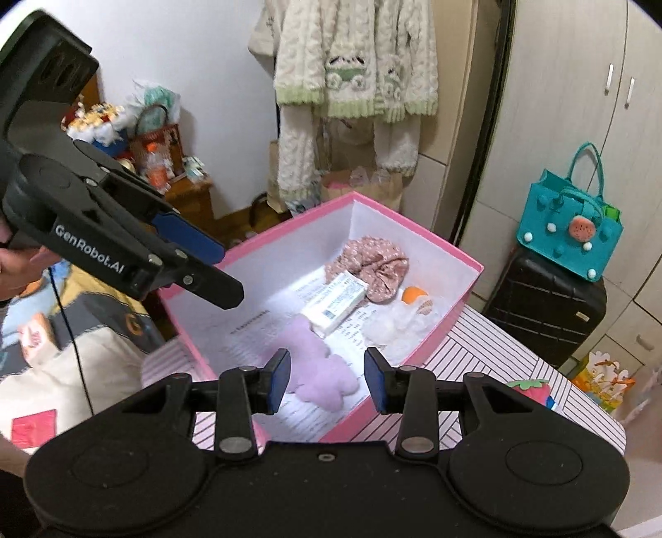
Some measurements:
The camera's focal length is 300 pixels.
| closer: point (514, 137) or point (75, 332) | point (75, 332) |
| depth reading for point (213, 162) (cm) | 130.3 |
| point (170, 53) depth (from camera) (cm) | 83.8 |
| depth reading for point (267, 473) (cm) | 4.9 |
| point (306, 310) depth (from camera) (cm) | 37.9 |
